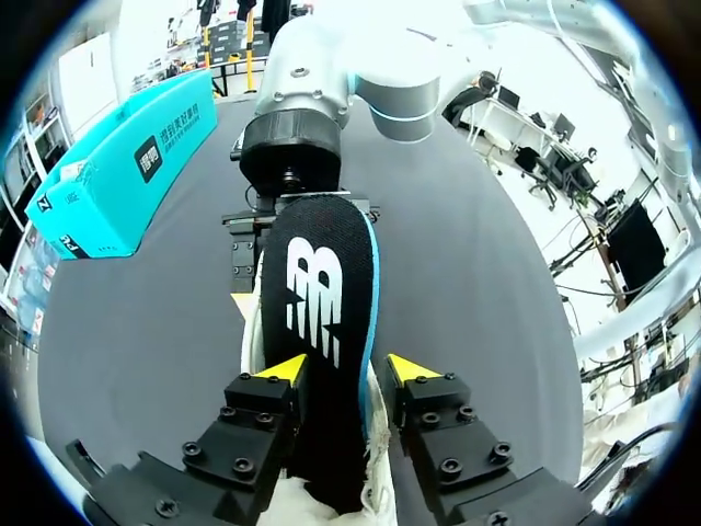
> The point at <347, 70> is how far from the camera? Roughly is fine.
19 centimetres.
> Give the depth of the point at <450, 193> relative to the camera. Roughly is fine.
37 centimetres.
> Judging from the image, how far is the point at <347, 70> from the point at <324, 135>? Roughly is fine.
16 centimetres.
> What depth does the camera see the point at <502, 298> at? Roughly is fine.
26 centimetres.
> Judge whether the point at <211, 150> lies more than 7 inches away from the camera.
Yep.
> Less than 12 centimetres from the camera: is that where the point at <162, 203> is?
Nope.
